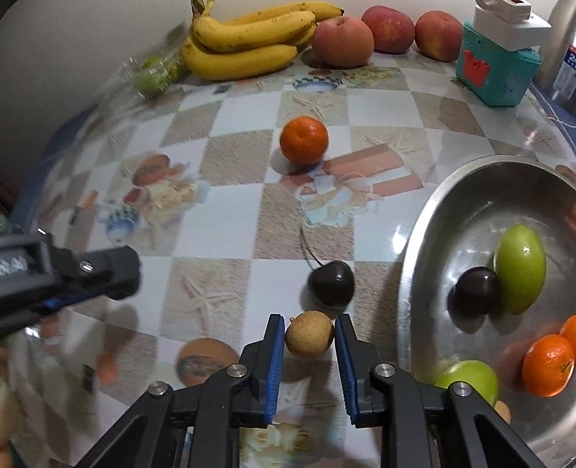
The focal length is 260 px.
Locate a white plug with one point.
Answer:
(510,28)

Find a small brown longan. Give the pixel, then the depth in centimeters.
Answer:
(308, 334), 11.4 centimeters

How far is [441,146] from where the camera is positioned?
182 mm

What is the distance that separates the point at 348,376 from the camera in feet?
0.243

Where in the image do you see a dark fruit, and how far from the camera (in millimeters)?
(476, 297), 114 millimeters

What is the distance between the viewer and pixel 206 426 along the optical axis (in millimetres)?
51

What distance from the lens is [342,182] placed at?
0.185 metres

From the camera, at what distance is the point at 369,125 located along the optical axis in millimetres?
205

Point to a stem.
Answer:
(309, 250)

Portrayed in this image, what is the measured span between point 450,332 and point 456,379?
42mm

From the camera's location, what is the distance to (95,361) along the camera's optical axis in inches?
6.30

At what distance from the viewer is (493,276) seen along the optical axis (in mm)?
113

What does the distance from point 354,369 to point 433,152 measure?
182 millimetres

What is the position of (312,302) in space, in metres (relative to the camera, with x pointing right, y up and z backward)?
(0.014, -0.041, -0.152)

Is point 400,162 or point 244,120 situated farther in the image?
point 244,120

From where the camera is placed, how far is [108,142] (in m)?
0.299

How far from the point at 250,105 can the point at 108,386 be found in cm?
29.6

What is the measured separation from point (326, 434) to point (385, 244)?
4.86 inches

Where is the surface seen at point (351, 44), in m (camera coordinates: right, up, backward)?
(0.064, 0.209, -0.222)

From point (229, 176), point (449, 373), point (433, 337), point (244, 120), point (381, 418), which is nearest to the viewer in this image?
point (381, 418)

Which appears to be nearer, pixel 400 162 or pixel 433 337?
pixel 433 337
